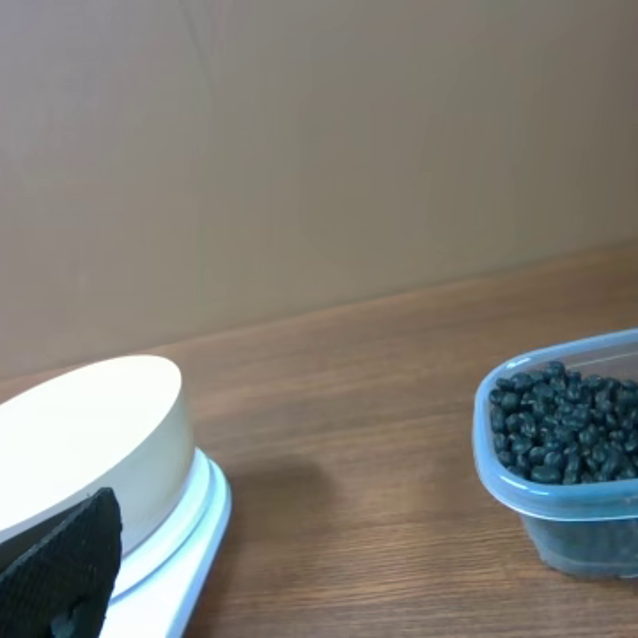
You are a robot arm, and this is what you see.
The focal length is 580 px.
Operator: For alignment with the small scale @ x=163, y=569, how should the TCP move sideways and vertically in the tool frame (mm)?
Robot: Left by 134mm; down by 192mm
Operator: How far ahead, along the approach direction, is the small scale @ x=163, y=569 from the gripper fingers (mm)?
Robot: Roughly 161mm
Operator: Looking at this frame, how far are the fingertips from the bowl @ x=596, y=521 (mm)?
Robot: Roughly 166mm
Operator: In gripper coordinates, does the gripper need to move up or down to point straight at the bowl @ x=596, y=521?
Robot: Down
